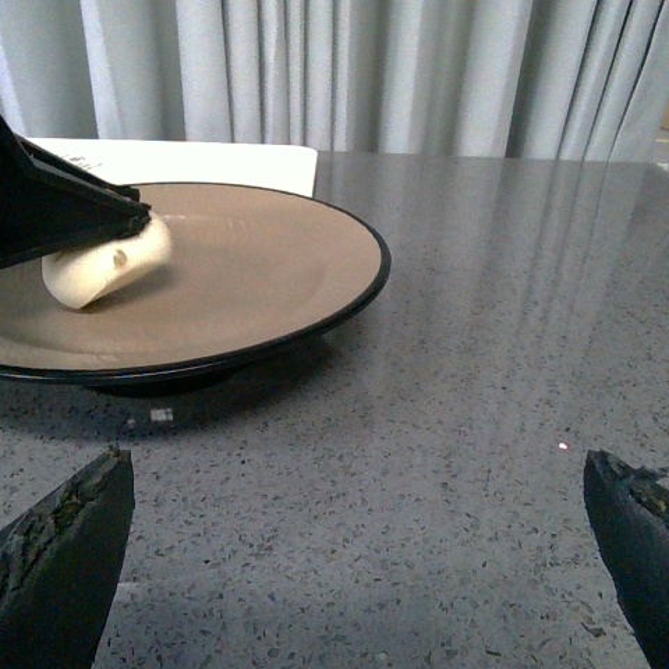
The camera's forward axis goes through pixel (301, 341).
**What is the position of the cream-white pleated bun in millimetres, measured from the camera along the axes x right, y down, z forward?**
(-94, -28, 239)

